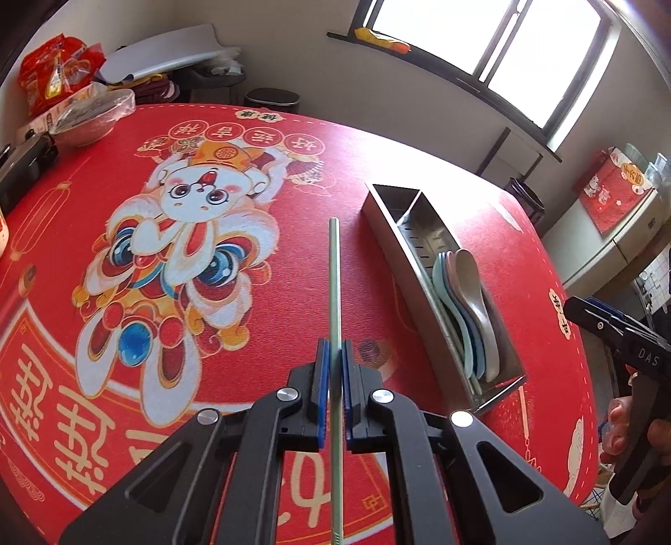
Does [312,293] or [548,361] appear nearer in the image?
[312,293]

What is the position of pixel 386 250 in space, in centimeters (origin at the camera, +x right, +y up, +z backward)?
(6.0, 3.2, -28.8)

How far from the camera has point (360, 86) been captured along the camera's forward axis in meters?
0.934

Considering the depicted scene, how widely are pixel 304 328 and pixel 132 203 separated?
0.259 meters

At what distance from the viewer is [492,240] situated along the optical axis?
401 mm

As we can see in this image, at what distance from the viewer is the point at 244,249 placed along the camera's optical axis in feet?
0.806

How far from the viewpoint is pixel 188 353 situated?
176mm

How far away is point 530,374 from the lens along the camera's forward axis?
25.5 cm

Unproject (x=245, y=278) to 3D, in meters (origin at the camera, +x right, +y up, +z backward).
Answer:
(-0.081, 0.001, -0.228)

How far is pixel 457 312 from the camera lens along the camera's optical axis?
0.818ft

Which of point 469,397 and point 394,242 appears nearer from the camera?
point 469,397

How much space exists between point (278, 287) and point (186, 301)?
85 millimetres

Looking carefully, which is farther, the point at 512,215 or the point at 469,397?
the point at 512,215

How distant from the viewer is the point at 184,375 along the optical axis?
0.165 m

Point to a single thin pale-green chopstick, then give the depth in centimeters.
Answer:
(334,285), 14.5 centimeters

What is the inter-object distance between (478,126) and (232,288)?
1.431m

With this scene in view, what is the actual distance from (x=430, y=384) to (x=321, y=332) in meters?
0.115

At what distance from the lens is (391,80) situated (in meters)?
0.897
